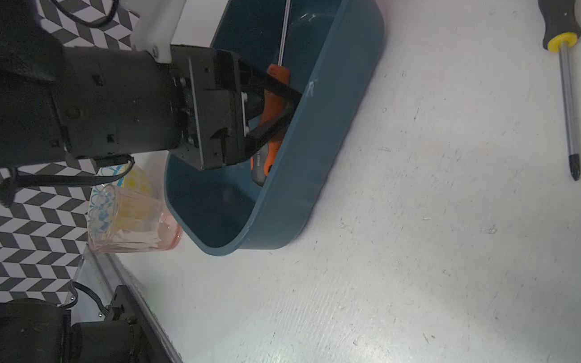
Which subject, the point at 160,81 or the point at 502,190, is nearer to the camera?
the point at 502,190

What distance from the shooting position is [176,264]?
0.390 m

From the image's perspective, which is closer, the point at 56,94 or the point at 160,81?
the point at 56,94

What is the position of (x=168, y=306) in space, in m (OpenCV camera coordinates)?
(-0.142, 0.142, 0.379)

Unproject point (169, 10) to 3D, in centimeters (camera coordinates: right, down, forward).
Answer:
(-6.6, -9.1, 19.4)

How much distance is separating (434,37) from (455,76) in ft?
0.122

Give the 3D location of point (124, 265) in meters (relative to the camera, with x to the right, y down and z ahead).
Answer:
(-0.241, 0.119, 0.486)

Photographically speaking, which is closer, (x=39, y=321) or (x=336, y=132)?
(x=336, y=132)

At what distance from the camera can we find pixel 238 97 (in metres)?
0.205

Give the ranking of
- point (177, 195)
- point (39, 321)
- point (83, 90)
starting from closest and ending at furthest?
1. point (83, 90)
2. point (177, 195)
3. point (39, 321)

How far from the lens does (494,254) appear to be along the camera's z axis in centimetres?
15.5

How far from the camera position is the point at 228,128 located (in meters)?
0.206

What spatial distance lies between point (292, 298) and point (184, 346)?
16.4cm

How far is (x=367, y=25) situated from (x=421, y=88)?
0.191ft

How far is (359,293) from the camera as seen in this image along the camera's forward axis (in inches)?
8.25

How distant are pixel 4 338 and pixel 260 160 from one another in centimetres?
27.9

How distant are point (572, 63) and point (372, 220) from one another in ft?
0.491

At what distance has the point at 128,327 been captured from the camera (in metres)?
0.386

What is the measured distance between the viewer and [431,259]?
180 millimetres

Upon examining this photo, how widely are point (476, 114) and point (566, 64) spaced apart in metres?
0.051

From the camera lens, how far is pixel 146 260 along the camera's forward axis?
1.460 ft

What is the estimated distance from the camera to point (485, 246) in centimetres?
16.0

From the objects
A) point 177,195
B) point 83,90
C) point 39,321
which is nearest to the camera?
point 83,90
